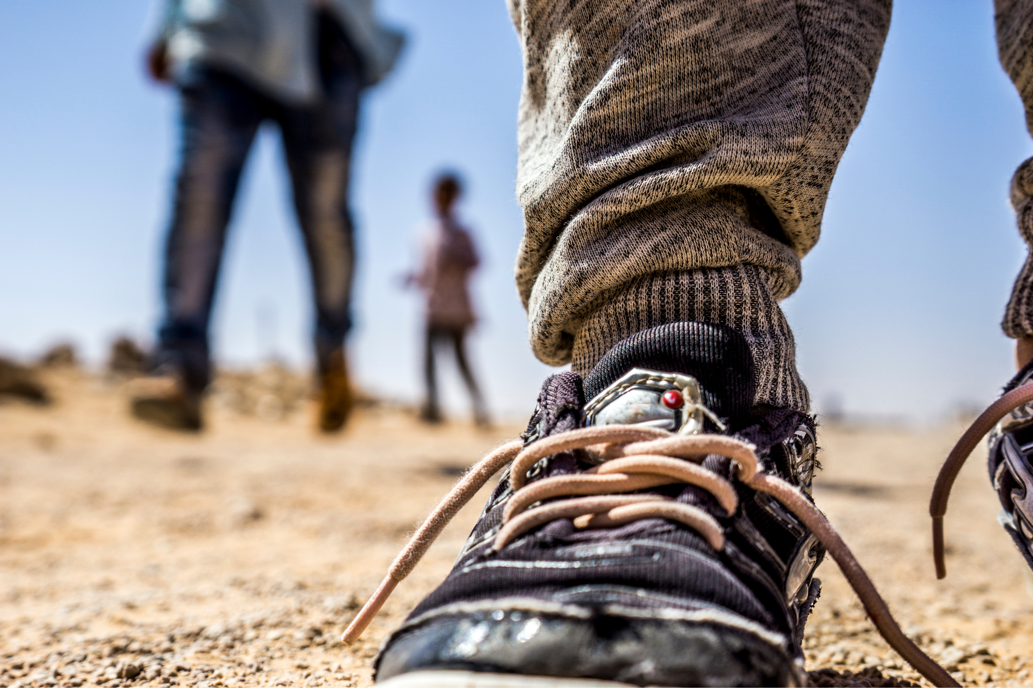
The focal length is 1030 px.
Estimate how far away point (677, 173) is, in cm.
33.1
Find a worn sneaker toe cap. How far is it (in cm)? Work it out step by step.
Pixel: (591, 651)
Endpoints: (392, 641), (789, 660)
Apparent span = sqrt((789 - 392)**2 + (660 - 641)**2) = 397 px
Real span ~ 9.3 cm
Distance = focal length * real span / apparent span = 1030 * 9.3 / 397 = 24.1 cm
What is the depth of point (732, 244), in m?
0.332
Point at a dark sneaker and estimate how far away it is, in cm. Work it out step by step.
Pixel: (639, 548)
Endpoints: (394, 685), (803, 415)
Apparent span = sqrt((803 - 394)**2 + (685 - 415)**2) = 490 px
Real span ~ 12.8 cm
Distance = focal length * real span / apparent span = 1030 * 12.8 / 490 = 26.9 cm
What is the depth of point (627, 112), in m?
0.347
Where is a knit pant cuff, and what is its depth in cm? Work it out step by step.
Pixel: (710, 306)
Endpoints: (601, 304), (793, 341)
Apparent span = sqrt((793 - 601)**2 + (341 - 304)**2) = 196 px
Real span ~ 6.3 cm
Distance = focal length * real span / apparent span = 1030 * 6.3 / 196 = 33.1 cm
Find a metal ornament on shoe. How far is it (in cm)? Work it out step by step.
Pixel: (652, 403)
Endpoints: (590, 401), (723, 422)
Apparent span = sqrt((723 - 590)**2 + (422 - 401)**2) = 135 px
Real span ~ 4.0 cm
Distance = focal length * real span / apparent span = 1030 * 4.0 / 135 = 30.5 cm
